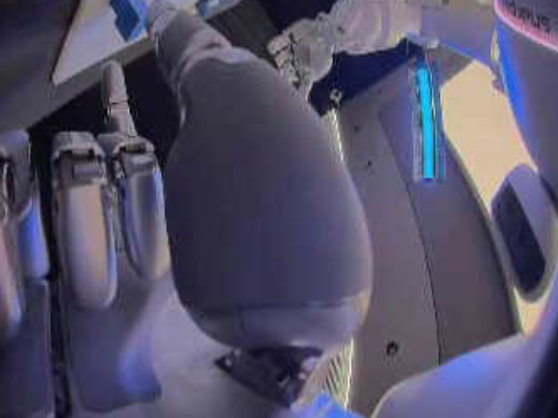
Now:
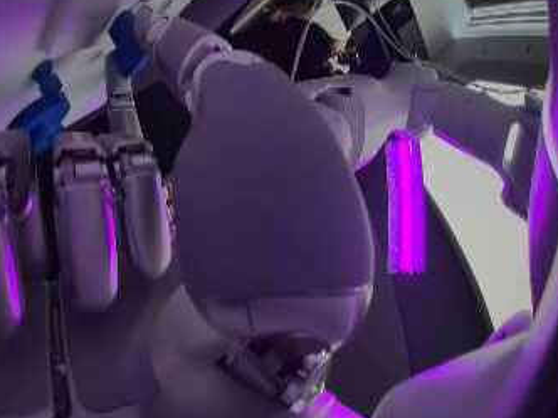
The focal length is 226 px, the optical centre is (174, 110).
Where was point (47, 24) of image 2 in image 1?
out of view
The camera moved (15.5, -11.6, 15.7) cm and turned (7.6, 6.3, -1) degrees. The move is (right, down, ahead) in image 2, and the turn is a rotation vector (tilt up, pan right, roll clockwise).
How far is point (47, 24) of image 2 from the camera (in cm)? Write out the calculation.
Same point in image 1: out of view, so can't triangulate
Estimated depth ≈ 9.6 cm
